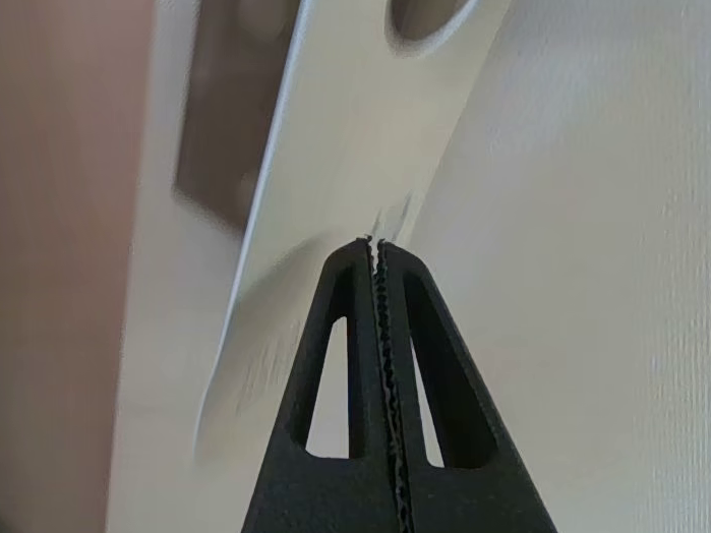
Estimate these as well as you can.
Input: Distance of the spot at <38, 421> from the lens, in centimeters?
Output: Approx. 67.7 cm.
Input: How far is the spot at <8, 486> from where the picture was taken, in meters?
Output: Approx. 0.824 m.
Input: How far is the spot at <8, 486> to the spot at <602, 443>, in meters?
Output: Approx. 0.861 m.
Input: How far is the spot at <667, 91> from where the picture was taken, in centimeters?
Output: Approx. 14.9 cm.
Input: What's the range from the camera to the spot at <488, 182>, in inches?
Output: Approx. 7.2 in.
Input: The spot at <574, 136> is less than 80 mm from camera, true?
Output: No.
